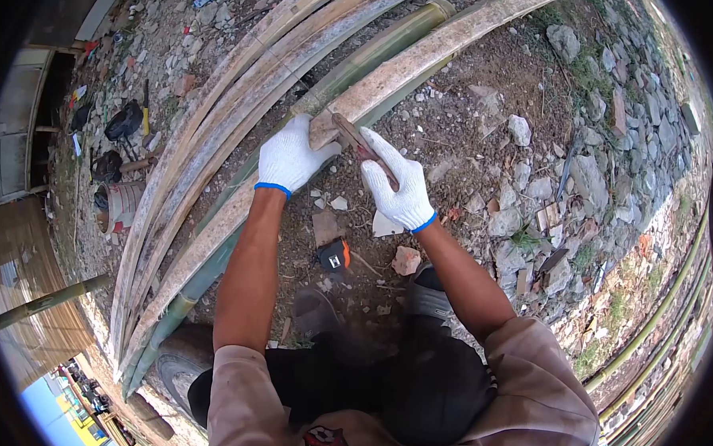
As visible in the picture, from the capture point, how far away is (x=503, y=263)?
0.507 metres

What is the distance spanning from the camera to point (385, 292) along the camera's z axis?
57.7 centimetres

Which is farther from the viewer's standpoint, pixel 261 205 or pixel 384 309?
pixel 384 309

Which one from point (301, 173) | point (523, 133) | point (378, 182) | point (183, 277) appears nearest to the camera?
point (378, 182)

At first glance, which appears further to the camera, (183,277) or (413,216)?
(183,277)

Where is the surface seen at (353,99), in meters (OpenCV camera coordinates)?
(-0.005, -0.201, 0.362)

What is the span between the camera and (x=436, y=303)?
0.506 m

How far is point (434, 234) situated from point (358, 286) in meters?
0.287

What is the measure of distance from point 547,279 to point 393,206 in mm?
512

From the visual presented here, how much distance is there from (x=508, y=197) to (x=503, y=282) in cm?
21.1

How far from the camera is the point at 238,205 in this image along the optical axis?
42.1 cm

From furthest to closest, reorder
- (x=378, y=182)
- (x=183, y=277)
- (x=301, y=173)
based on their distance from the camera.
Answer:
(x=183, y=277) → (x=301, y=173) → (x=378, y=182)

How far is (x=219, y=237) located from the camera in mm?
442

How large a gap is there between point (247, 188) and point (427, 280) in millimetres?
421

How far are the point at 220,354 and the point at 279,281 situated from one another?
38.0cm

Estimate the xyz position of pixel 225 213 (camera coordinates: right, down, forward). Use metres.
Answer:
(-0.255, -0.017, 0.429)

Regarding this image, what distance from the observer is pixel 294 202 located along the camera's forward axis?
1.800 ft

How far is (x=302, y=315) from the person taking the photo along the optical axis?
563mm

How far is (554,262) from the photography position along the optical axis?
487mm

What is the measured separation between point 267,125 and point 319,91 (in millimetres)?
185

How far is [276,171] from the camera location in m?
0.344

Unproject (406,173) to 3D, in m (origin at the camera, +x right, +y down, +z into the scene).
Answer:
(0.067, -0.065, 0.319)

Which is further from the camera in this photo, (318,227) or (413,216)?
(318,227)
